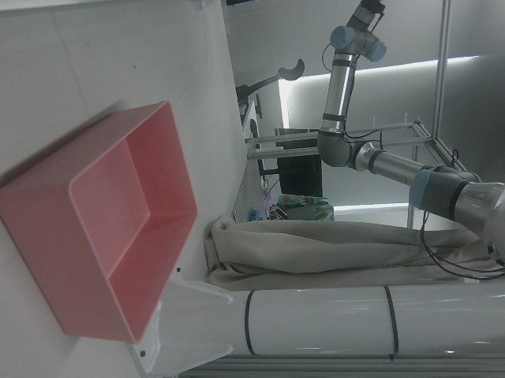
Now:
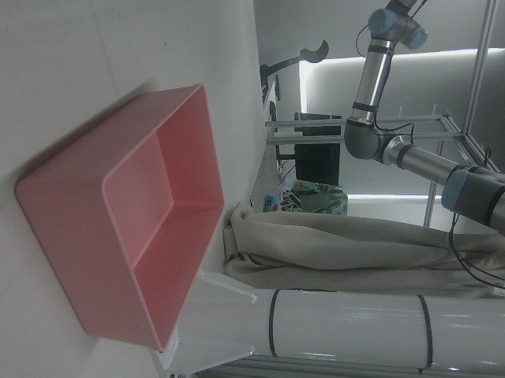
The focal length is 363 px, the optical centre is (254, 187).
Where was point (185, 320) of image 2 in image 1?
[166, 325]
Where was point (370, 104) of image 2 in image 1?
[338, 114]
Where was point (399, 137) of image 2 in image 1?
[369, 144]
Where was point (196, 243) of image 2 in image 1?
[171, 248]
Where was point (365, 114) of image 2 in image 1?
[335, 124]
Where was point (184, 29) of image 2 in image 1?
[153, 53]
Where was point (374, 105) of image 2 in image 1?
[342, 115]
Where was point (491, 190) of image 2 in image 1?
[453, 186]
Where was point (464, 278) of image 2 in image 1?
[436, 272]
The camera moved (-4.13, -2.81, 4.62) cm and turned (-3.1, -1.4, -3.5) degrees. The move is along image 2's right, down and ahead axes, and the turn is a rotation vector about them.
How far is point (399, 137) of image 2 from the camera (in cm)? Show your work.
Same point in image 1: (369, 144)
Lens distortion: small
With the camera's turn undone = (369, 144) rotated by (3.1, 1.4, 3.5) degrees = (383, 131)
Shift in x = 383 - 399 = -16 px
Pixels from centre = 383 - 254 = 129 px
Depth = (focal length * move right - pixels from centre * move ahead) / shift = (363 * (-4.13) - 129 * 4.62) / (-16) = (-1499.19 - 595.98) / (-16) = -2095.17 / (-16) = 130.9 cm
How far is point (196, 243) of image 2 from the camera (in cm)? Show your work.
Same point in image 1: (171, 248)
Lens distortion: small
With the camera's turn undone = (171, 248) rotated by (3.1, 1.4, 3.5) degrees = (178, 223)
Shift in y = 223 - 243 = -20 px
Pixels from centre = 223 - 187 = 36 px
Depth = (focal length * move down - pixels from centre * move ahead) / shift = (363 * (-2.81) - 36 * 4.62) / (-20) = (-1020.03 - 166.32) / (-20) = -1186.35 / (-20) = 59.3 cm
